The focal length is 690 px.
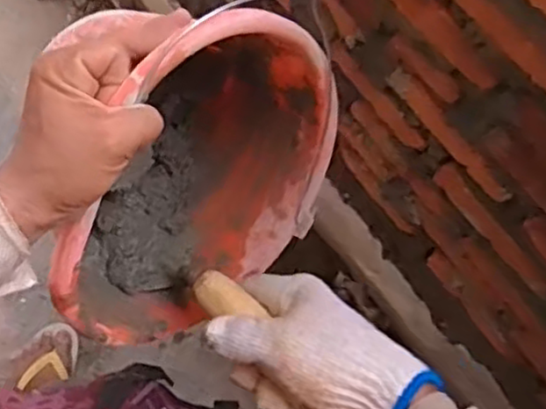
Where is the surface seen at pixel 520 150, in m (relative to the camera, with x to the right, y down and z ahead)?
(0.241, -0.055, 0.725)

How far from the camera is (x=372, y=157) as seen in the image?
103.5 cm

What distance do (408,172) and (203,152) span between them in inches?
17.04

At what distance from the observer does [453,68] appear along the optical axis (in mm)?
723

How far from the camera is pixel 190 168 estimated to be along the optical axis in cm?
60.9

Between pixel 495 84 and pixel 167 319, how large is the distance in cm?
37.8

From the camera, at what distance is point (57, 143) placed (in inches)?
13.79

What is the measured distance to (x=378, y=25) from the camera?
0.783 m

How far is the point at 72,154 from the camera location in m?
0.351

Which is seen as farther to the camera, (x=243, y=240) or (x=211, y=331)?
(x=243, y=240)

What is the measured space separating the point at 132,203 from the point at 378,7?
0.372 m

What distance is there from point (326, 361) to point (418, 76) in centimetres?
44.7

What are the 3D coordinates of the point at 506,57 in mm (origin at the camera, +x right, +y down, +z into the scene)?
(203, -131, 640)

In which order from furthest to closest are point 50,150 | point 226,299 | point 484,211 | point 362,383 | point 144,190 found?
1. point 484,211
2. point 144,190
3. point 226,299
4. point 362,383
5. point 50,150

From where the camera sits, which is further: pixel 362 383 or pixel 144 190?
pixel 144 190

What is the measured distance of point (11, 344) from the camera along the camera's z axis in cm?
132.4

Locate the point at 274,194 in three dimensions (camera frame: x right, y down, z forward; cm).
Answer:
(0.0, -0.9, 56.7)

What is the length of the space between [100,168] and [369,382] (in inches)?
7.94

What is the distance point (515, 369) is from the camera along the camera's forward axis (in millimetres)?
1119

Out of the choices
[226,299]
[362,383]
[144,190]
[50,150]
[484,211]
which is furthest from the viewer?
[484,211]

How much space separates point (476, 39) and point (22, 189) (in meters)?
0.461

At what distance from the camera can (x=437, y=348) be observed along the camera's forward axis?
1337 mm

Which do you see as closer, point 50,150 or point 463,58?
point 50,150
